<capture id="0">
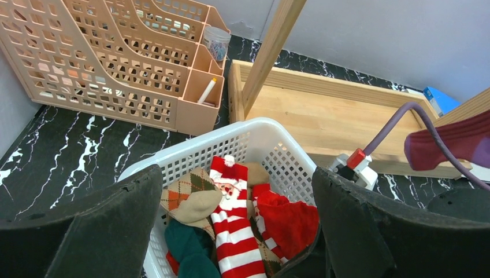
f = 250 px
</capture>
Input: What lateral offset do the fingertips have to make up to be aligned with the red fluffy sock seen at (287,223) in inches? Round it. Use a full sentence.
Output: The arm's lateral step to align the jaws with the red fluffy sock seen at (287,223) is 3 inches to the right.
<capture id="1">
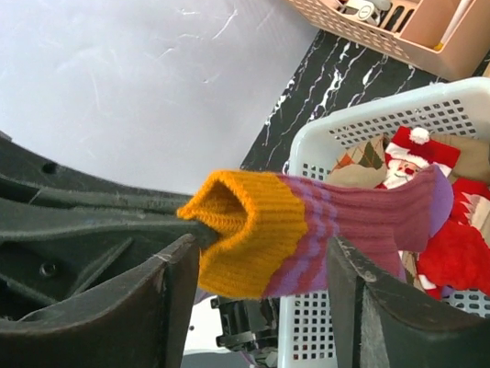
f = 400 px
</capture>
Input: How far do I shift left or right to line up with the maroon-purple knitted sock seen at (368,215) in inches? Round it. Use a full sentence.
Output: The off-center distance of the maroon-purple knitted sock seen at (368,215) from the gripper centerline is 2 inches to the right.
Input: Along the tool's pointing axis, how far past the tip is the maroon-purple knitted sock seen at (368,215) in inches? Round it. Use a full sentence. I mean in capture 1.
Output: Measured along the approach axis, the fingertips are short of the maroon-purple knitted sock seen at (368,215) by 2 inches.
